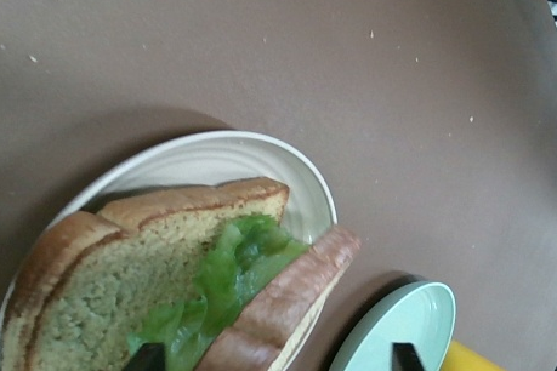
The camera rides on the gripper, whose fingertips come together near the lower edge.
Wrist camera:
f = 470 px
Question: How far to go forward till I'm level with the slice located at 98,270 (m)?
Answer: ~0.022 meters

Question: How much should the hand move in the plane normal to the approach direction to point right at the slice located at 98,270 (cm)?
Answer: Left by 7.2 centimeters, up by 2.6 centimeters

